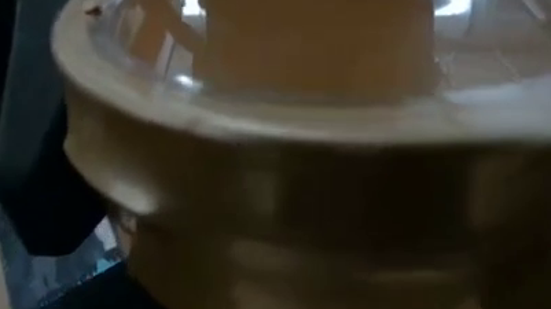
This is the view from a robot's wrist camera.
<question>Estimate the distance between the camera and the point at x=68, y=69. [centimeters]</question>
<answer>~4.6 cm</answer>
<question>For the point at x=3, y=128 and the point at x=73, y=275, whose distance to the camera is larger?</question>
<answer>The point at x=73, y=275</answer>
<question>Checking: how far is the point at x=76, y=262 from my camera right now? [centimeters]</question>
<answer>~34.6 cm</answer>
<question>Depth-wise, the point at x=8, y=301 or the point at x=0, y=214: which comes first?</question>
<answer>The point at x=8, y=301</answer>
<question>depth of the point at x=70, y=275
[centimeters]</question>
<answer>~33.4 cm</answer>
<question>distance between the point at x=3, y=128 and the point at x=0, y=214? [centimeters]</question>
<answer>~44.5 cm</answer>
